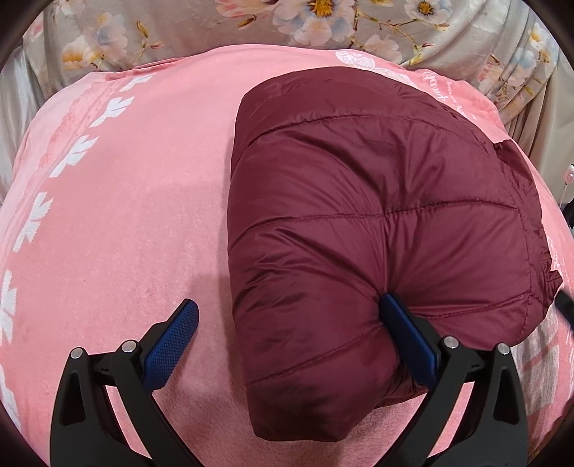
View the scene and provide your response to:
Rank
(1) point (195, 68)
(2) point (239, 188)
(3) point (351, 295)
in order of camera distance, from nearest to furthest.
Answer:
(3) point (351, 295)
(2) point (239, 188)
(1) point (195, 68)

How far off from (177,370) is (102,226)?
155 mm

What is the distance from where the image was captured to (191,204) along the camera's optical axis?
0.573 feet

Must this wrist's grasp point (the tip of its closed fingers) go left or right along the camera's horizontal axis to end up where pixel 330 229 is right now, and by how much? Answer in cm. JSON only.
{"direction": "right", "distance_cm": 2.0}

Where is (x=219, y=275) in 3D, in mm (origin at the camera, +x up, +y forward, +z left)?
(-29, 142, 46)

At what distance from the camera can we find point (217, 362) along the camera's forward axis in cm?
11.2

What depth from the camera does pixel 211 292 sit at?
5.34 inches

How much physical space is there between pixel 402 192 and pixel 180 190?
180 mm

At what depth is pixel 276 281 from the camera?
0.093m

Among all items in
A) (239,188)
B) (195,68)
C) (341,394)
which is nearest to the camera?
(341,394)

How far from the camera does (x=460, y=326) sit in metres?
0.083

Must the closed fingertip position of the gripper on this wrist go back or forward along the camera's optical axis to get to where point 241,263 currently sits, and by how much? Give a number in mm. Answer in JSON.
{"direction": "back", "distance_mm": 26}

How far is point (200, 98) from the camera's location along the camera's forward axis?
1.000 ft

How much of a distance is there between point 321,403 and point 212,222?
0.468 feet

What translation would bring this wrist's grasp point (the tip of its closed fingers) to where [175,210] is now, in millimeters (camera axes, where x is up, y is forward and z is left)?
(54, 41, 95)

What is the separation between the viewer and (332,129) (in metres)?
0.115

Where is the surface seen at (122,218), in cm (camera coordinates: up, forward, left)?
(1.4, 16.6, 15.5)

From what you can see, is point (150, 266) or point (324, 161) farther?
point (150, 266)

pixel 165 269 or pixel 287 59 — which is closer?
pixel 165 269

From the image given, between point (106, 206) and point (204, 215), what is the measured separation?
126 millimetres

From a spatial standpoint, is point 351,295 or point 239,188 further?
point 239,188

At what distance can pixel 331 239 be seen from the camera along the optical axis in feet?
0.326

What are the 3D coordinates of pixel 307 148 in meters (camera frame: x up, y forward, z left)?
(0.046, 0.115, -0.011)

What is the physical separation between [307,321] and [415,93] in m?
0.209

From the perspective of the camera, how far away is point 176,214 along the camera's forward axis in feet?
0.554

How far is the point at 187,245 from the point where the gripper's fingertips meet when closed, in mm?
82
